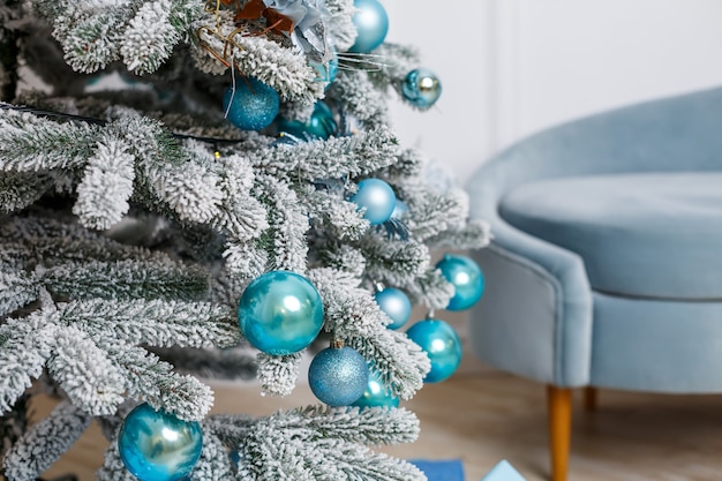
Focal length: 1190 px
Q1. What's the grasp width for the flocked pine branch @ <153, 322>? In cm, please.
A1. About 4.5 centimetres

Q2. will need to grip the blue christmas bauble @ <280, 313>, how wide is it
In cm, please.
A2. About 7.9 centimetres

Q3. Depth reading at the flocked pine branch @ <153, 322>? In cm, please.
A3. About 115.4 centimetres

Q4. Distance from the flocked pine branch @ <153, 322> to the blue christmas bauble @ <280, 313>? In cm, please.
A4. About 13.4 centimetres

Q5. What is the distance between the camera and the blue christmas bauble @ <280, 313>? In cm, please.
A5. About 110.9 centimetres

